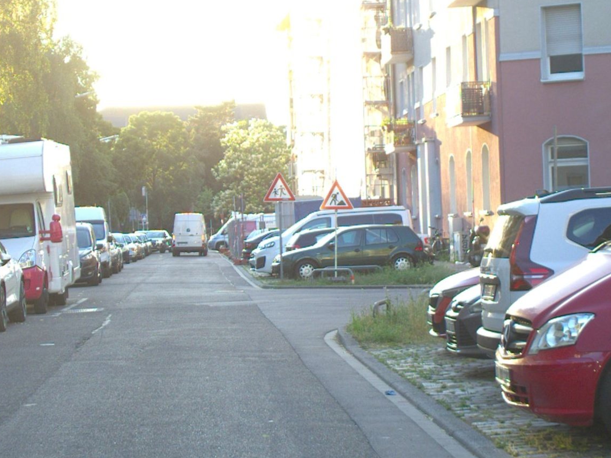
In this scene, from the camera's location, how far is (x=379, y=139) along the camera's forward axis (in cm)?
7704

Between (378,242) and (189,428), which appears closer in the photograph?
(189,428)

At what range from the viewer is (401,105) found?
7627cm

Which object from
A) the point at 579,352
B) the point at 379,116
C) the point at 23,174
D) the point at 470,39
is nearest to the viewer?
the point at 579,352

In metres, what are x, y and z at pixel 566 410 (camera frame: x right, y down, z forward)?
(1.63, 1.12, 11.54)

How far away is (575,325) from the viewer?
11.7 metres

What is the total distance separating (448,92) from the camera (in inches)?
2589

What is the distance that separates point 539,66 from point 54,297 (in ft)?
71.4

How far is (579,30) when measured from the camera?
165ft

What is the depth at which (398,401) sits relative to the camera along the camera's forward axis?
1532 cm

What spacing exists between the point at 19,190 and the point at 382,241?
54.3 ft

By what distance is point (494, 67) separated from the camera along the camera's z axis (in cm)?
5475

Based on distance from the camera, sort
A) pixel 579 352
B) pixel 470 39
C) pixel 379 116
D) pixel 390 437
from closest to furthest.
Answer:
pixel 579 352 → pixel 390 437 → pixel 470 39 → pixel 379 116

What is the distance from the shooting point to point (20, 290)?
27.1 meters

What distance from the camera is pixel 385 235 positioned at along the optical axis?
4813 centimetres

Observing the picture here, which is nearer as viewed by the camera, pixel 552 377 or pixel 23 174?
pixel 552 377

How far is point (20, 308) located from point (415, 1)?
5028 cm

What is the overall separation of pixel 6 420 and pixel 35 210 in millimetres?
20506

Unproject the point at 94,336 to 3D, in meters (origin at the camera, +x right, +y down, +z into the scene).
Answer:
(-2.71, 1.37, 23.42)

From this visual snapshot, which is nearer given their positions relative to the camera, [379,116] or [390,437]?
[390,437]

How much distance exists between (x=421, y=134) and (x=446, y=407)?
55945 mm

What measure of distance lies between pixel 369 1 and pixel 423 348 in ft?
195

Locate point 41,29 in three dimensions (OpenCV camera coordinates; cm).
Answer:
(-674, -505, 4669)
